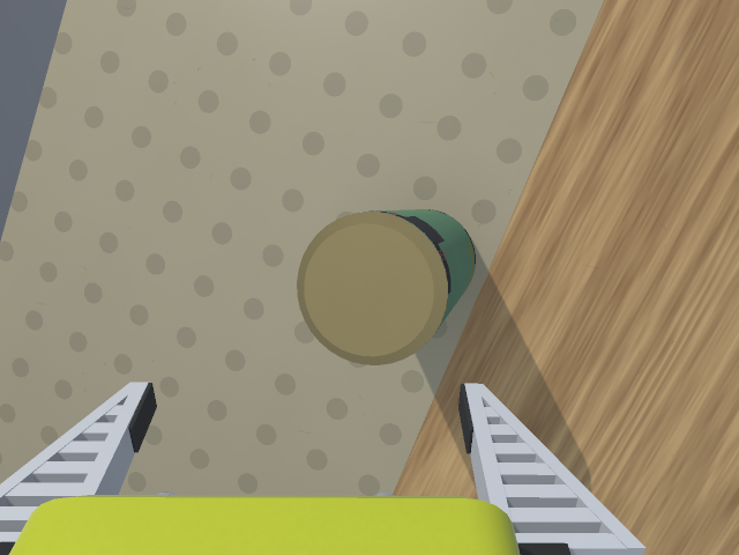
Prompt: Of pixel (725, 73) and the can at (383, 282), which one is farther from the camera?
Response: pixel (725, 73)

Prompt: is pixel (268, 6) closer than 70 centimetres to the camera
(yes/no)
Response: yes

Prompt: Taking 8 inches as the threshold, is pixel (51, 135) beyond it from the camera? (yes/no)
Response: yes

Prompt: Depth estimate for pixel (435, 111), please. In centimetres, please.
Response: 34.2

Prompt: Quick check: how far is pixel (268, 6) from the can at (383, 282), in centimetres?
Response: 21.0

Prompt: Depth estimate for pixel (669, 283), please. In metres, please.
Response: 0.325

